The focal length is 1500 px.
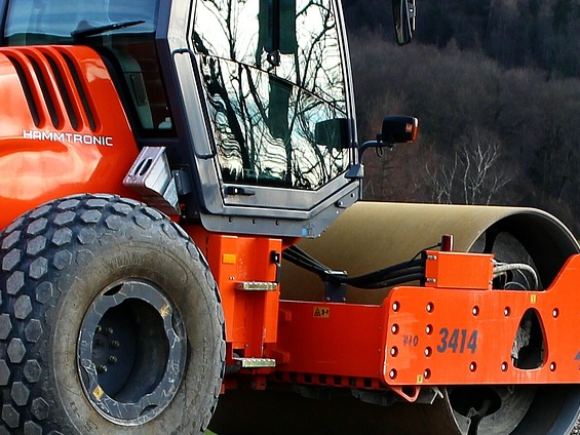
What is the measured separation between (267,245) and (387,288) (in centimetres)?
118

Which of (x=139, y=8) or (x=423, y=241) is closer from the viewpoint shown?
(x=139, y=8)

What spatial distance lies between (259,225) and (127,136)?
0.99 metres

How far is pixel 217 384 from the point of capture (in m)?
7.66

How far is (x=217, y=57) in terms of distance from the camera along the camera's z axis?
837 cm

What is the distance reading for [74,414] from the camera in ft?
22.6

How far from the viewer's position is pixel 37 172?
754 cm

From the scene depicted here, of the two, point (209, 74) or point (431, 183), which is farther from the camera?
point (431, 183)

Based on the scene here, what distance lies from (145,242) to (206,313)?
583 mm

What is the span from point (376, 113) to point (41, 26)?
63.9 m

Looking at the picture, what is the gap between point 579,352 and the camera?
10214 mm

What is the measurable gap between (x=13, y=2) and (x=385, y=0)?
72516 millimetres

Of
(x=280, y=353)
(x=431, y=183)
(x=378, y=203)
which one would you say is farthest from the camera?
(x=431, y=183)

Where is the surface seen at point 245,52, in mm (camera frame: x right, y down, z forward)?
(-254, -945, 8612)

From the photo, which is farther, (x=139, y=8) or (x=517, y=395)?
(x=517, y=395)

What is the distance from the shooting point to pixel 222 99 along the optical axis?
8378mm

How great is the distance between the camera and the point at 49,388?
6784 mm

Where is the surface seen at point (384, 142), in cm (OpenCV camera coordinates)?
(57, -46, 913)

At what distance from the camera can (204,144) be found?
8.19m

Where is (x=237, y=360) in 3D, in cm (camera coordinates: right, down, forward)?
(-30, 81, 843)

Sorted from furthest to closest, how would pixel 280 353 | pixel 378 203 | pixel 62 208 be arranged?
pixel 378 203 → pixel 280 353 → pixel 62 208

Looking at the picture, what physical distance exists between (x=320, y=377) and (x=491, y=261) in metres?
1.40

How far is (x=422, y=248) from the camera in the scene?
975 cm
